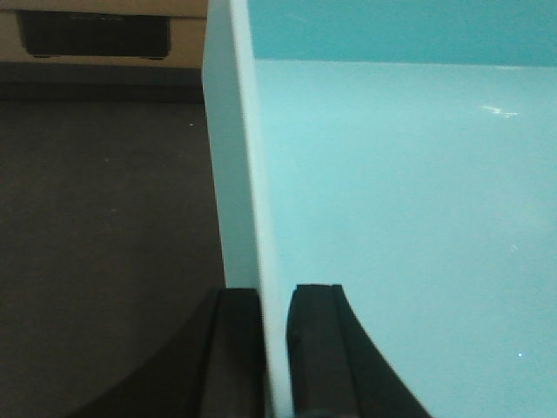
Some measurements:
depth at the point at <93, 382> ... 449 mm.
depth difference (the point at <27, 393> farther than the blue bin located at <392, 219>) ... 220 mm.
the blue bin located at <392, 219> distance from the point at <27, 393> ... 418 mm.
the point at <55, 103> vs the point at <500, 264> nearer ... The point at <500, 264>.
camera depth of the point at <150, 257> ... 569 mm.
measured depth of the point at <430, 232> ... 216 mm.
